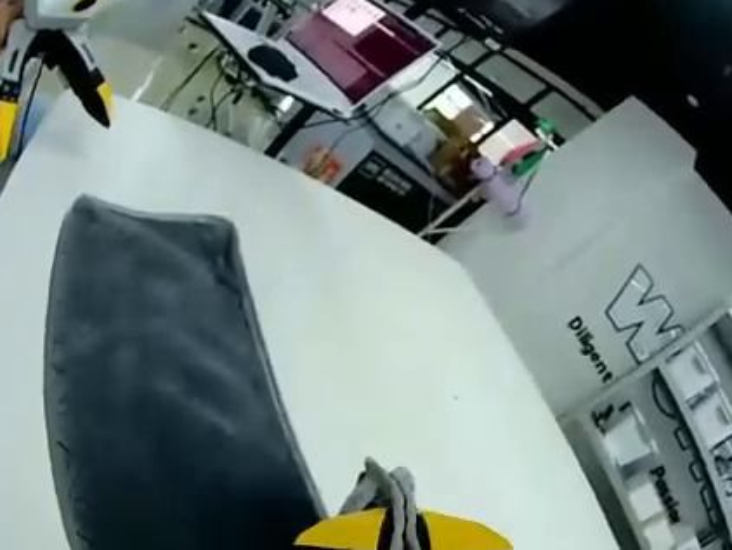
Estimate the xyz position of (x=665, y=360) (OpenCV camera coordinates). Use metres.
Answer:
(1.570, 0.369, 1.429)

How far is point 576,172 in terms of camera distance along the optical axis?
2.39 meters

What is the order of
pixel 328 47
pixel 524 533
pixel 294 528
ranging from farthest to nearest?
pixel 328 47 > pixel 524 533 > pixel 294 528

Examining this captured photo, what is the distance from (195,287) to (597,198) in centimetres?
279.0

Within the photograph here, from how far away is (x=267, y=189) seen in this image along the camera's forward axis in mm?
532

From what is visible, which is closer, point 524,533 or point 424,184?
point 524,533

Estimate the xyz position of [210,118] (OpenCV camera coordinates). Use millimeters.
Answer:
(-1187, -1242, 2474)

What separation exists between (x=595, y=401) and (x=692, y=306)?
1171mm

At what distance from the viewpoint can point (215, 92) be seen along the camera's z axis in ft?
9.33

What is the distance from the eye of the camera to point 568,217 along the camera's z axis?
2409mm

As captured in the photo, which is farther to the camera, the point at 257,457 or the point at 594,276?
the point at 594,276

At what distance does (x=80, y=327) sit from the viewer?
6.98 inches

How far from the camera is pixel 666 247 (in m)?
2.00

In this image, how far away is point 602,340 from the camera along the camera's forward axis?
7.181ft

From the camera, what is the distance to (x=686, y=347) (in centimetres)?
139.6

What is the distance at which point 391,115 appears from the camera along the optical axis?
217.8 centimetres

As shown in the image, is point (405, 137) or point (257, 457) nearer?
point (257, 457)

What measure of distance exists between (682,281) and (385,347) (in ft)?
8.58

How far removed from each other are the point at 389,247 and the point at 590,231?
2.23 metres

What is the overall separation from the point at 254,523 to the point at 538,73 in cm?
449.2

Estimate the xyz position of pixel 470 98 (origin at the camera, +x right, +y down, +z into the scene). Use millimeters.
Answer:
(1179, -2179, 3938)

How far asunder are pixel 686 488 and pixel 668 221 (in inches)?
76.71

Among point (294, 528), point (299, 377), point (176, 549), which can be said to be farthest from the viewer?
point (299, 377)
